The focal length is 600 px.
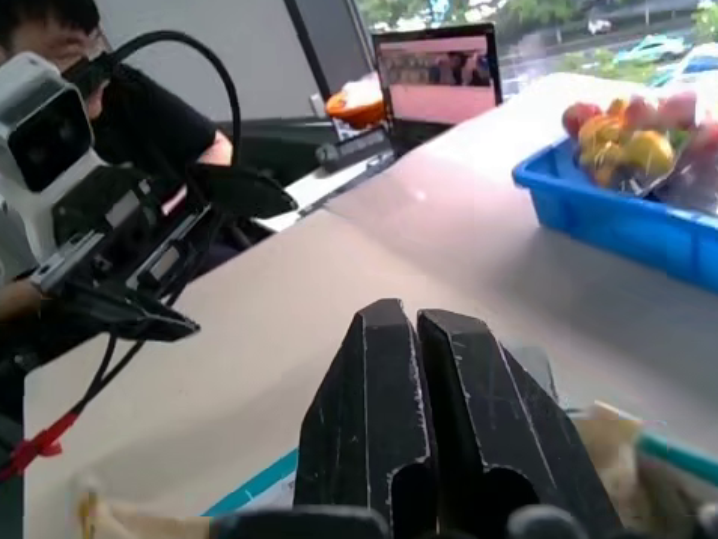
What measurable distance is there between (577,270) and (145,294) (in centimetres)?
35.2

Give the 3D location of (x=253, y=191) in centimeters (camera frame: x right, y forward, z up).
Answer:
(-5.4, 30.7, 3.9)

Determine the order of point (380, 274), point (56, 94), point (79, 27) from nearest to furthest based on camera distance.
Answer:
point (56, 94) → point (380, 274) → point (79, 27)

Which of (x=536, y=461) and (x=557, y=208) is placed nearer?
(x=536, y=461)

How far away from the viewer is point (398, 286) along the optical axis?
0.557 meters

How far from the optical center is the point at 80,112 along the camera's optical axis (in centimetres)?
27.0

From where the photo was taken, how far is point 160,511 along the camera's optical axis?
407mm

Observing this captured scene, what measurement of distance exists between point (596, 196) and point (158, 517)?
1.295ft

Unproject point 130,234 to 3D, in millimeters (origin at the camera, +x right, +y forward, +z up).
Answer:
(-109, 286, 17)

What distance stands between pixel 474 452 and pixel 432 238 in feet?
1.808

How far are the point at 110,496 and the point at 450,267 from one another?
34.3 cm

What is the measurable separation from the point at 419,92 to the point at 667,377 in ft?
2.837

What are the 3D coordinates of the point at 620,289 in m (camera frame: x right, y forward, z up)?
(0.202, 0.452, -0.016)

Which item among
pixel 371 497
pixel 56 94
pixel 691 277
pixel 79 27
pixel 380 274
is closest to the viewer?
pixel 371 497

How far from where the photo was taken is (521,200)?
61.0cm

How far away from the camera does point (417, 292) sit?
538 mm

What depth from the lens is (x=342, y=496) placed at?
63 millimetres

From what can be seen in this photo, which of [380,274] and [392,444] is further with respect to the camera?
[380,274]

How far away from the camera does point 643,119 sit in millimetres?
462

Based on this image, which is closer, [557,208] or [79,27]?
[557,208]

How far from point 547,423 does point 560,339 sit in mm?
385

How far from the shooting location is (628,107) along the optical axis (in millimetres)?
478

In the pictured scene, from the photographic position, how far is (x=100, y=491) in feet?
1.459
